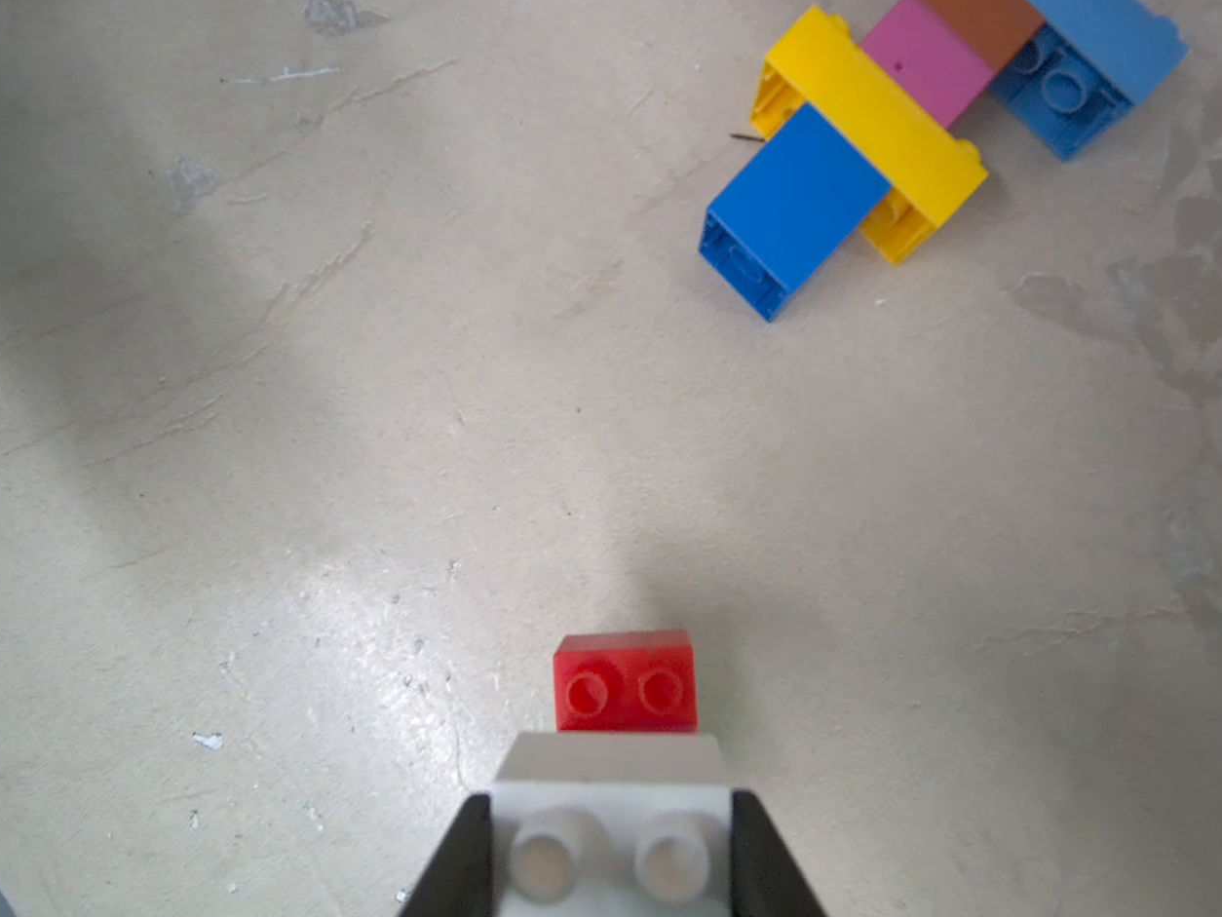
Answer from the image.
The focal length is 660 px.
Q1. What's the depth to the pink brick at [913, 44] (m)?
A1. The camera is 0.175 metres from the pink brick at [913, 44].

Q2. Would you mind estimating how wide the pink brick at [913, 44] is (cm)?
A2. Roughly 2.0 centimetres.

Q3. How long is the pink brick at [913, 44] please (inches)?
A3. Around 1.2 inches long.

